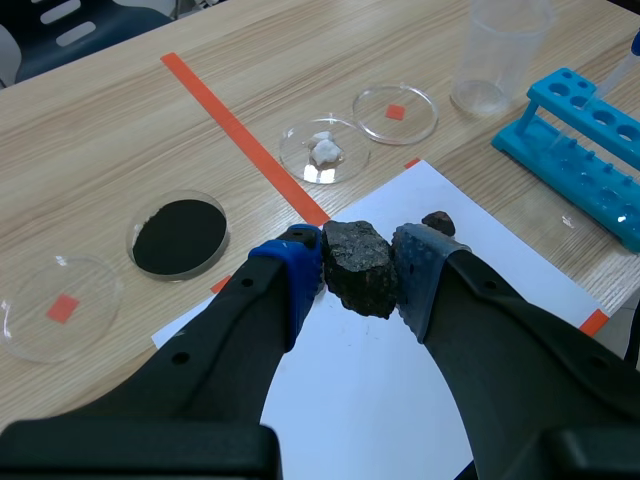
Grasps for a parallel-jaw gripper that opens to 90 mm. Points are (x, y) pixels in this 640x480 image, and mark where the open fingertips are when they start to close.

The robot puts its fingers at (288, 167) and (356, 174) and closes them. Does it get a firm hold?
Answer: No

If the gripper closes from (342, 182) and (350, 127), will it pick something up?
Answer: No

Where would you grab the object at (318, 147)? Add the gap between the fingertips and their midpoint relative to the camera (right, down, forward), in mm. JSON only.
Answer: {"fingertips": [[301, 148], [347, 155]], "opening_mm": 47, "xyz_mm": [1, -95, 392]}

